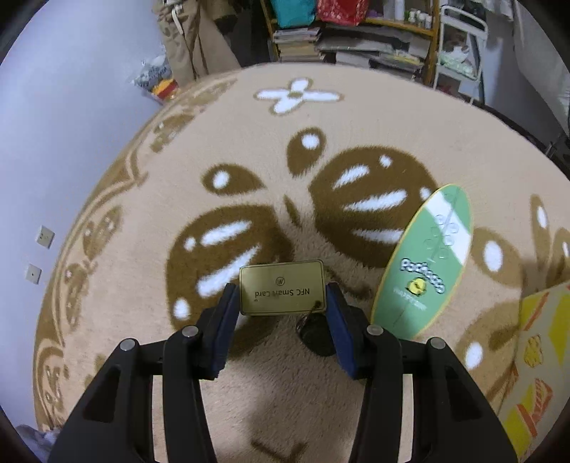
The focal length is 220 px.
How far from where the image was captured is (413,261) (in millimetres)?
135

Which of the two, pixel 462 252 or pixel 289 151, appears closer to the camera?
pixel 462 252

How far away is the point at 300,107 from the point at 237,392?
0.942ft

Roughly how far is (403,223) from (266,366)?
14.5 centimetres

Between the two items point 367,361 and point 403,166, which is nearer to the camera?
point 367,361

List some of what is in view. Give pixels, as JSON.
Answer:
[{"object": "pale wall", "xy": [71, 88]}]

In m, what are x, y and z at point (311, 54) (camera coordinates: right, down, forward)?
(0.126, -0.761, 0.706)

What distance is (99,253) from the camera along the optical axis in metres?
0.206

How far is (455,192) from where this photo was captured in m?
0.137

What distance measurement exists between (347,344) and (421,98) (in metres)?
0.315

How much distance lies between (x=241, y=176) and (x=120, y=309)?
18.0cm

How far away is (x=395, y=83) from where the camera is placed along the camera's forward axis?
23.6cm

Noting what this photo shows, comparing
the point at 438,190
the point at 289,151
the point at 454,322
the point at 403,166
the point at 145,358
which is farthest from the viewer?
the point at 289,151

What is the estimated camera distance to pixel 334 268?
0.151m

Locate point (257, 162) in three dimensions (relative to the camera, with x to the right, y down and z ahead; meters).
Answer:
(-0.023, -0.066, 0.200)

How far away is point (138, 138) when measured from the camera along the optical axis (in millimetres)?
324

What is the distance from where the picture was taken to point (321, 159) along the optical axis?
0.188 meters

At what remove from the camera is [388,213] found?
0.514 ft
